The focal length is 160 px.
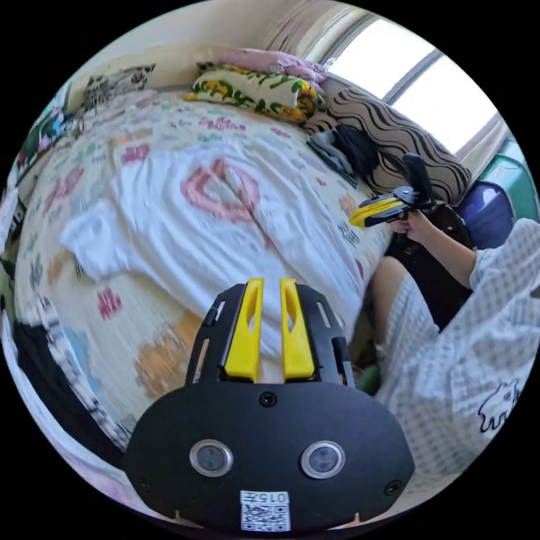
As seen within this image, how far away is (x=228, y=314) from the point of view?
8.7cm

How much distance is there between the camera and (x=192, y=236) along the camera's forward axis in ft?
0.894

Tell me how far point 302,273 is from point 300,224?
13.4cm

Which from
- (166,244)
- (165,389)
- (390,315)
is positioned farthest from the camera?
(390,315)

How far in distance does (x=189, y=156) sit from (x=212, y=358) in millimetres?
533

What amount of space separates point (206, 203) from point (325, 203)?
1.213 ft

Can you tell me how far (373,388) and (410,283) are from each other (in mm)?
343

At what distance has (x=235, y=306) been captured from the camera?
92mm

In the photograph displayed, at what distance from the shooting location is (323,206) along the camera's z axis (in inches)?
18.12

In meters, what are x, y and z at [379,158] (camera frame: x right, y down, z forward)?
(0.693, -0.763, 0.707)

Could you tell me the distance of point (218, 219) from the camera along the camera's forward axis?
30.5 centimetres

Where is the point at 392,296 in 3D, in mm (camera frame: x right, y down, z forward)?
(382, 65, 419)

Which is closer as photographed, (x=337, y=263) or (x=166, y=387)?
(x=166, y=387)

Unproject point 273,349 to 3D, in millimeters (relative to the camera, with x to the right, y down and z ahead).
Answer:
(1, 125, 254)

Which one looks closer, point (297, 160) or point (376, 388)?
point (376, 388)

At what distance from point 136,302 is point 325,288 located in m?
0.372

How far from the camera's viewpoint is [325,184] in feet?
1.775

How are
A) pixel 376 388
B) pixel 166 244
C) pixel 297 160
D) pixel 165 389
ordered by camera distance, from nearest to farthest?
pixel 165 389, pixel 166 244, pixel 376 388, pixel 297 160

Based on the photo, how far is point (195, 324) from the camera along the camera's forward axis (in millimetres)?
230

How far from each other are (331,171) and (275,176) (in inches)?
15.96

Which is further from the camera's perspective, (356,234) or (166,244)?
(356,234)

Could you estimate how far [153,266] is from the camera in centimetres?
22.6

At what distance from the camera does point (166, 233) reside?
25.4 cm
